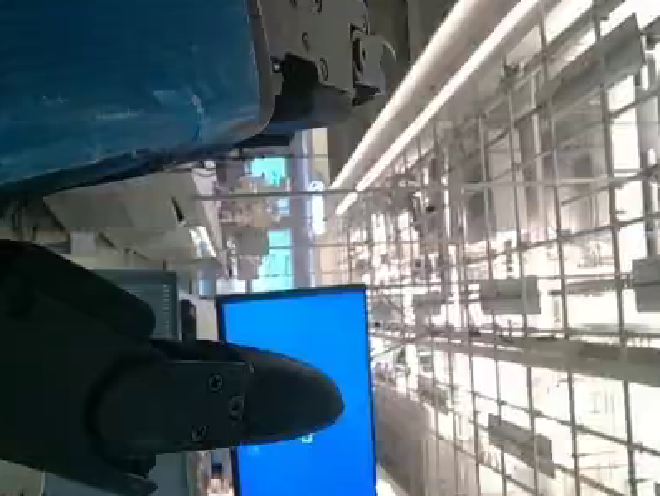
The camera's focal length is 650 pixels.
Estimate the camera's range to point (300, 463). Roughly is fine.
I'd estimate 1.5 m.

Estimate the camera's range to point (19, 475). Roughly is fine.
I'd estimate 0.4 m.

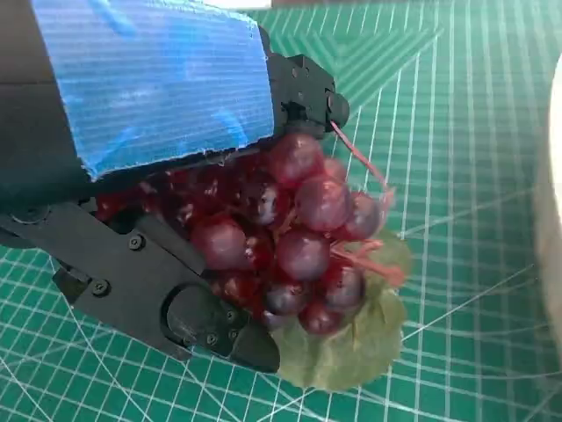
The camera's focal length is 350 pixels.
Estimate the camera's range to the dark red grapes at (299, 238). Roughly is fine.
I'd estimate 0.1 m.

Estimate the camera's range to point (364, 126). Roughly is fine.
I'd estimate 0.2 m.

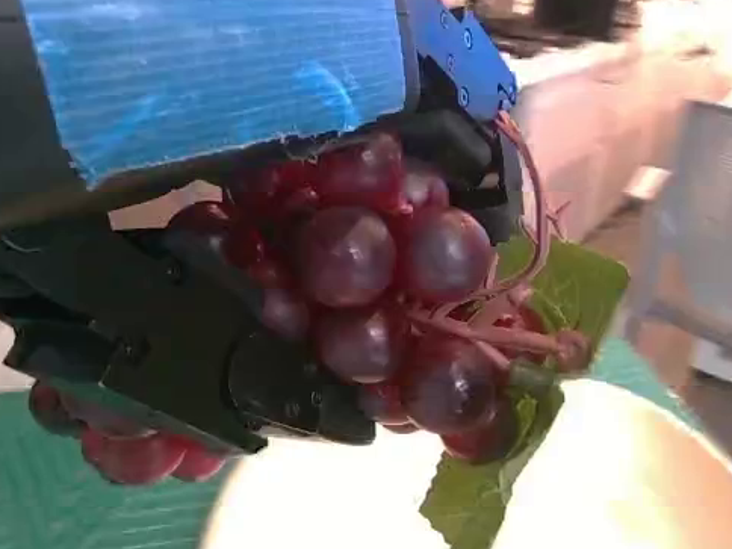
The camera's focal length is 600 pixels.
Estimate the camera's range to point (584, 167). Roughly is fine.
I'd estimate 2.0 m.

Estimate the camera's range to point (602, 531). Roughly is fine.
I'd estimate 0.3 m.

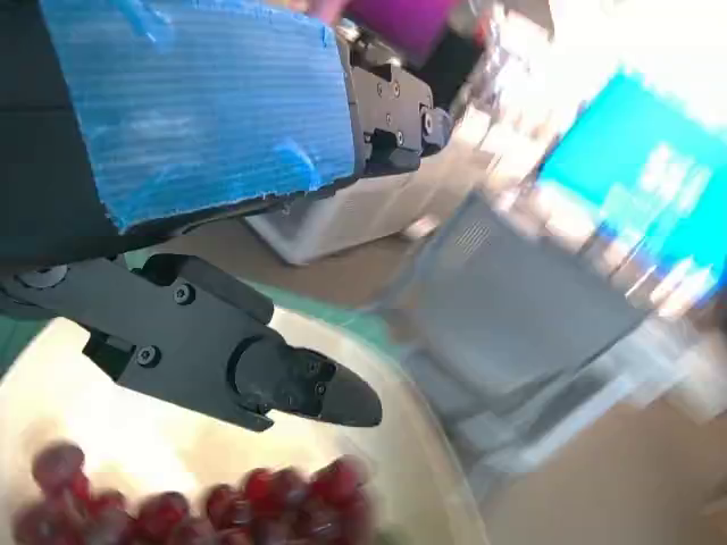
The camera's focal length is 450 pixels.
Estimate the camera's range to point (153, 505). Roughly is fine.
I'd estimate 0.2 m.

Estimate the camera's range to the pale plate at (432, 478). Roughly is fine.
I'd estimate 0.3 m.

